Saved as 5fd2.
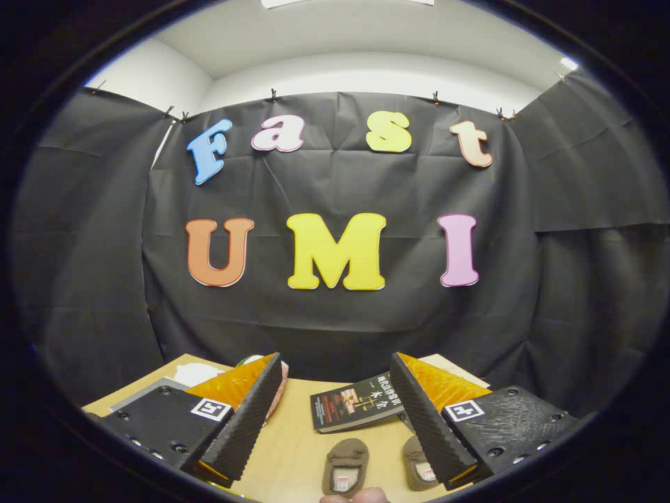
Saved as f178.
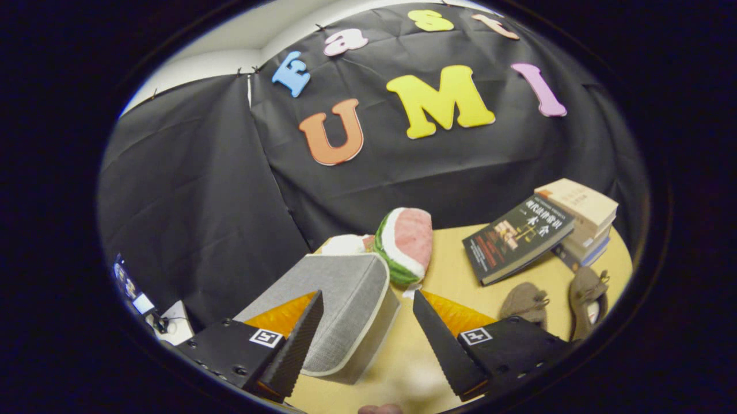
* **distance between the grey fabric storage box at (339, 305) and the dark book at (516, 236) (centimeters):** 40.4
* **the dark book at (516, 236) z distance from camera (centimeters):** 33.4
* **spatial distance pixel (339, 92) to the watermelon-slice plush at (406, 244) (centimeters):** 78.0
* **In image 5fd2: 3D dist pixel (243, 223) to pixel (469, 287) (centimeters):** 93.5
